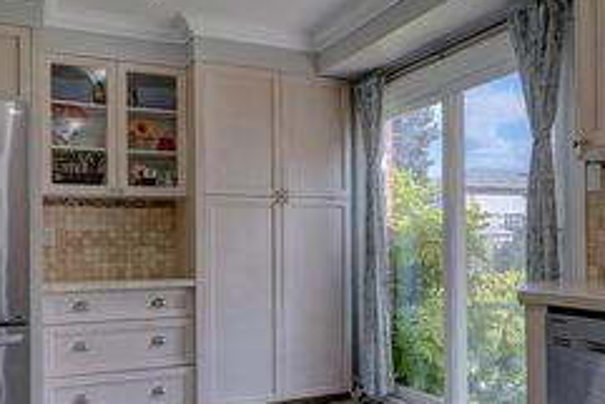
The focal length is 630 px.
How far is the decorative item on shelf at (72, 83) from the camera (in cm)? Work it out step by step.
Edge pixels: (50, 86), (95, 86)
True span ≈ 27.2 cm
Span in pixels = 95 - 50 = 45 px
Distance from the camera = focal length * true span / span in pixels = 630 * 27.2 / 45 = 380.8 cm
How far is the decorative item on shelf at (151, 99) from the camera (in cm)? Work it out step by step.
Edge pixels: (132, 97), (176, 99)
True span ≈ 28.5 cm
Span in pixels = sqrt((176 - 132)^2 + (99 - 97)^2) = 44 px
Distance from the camera = focal length * true span / span in pixels = 630 * 28.5 / 44 = 408.1 cm
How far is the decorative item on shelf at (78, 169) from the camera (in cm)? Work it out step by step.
Edge pixels: (50, 166), (106, 168)
True span ≈ 34.4 cm
Span in pixels = sqrt((106 - 50)^2 + (168 - 166)^2) = 56 px
Distance from the camera = focal length * true span / span in pixels = 630 * 34.4 / 56 = 387.0 cm
